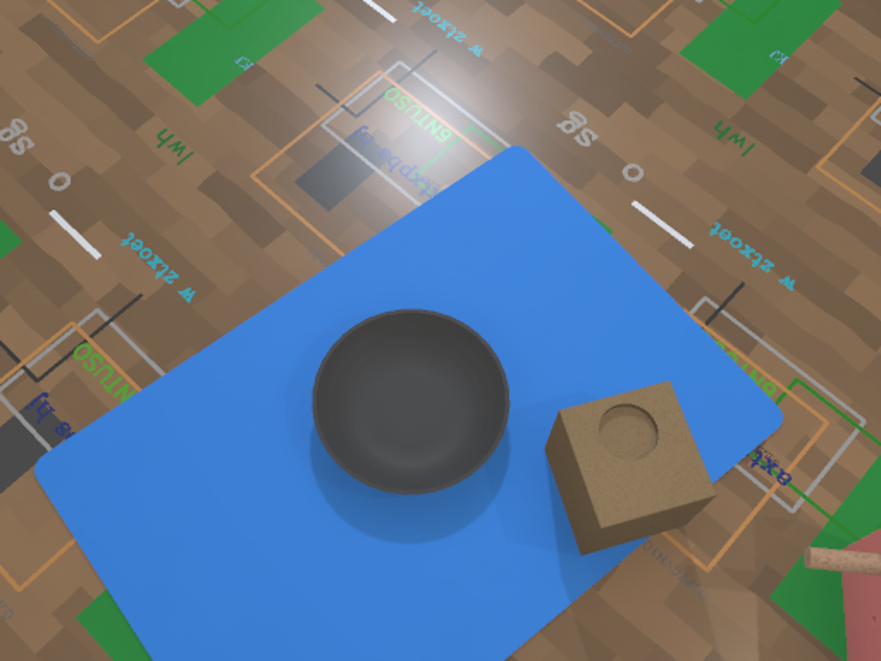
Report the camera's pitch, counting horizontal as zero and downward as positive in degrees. 65
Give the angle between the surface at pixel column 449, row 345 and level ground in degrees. 37
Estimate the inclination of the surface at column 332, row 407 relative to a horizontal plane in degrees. 40
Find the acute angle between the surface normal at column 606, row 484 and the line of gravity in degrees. 0
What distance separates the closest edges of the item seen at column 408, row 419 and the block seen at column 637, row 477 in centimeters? 2.9
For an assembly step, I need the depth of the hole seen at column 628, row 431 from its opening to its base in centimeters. 0.6
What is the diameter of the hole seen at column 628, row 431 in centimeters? 3.7
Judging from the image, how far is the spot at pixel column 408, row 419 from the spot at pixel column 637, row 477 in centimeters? 17.0
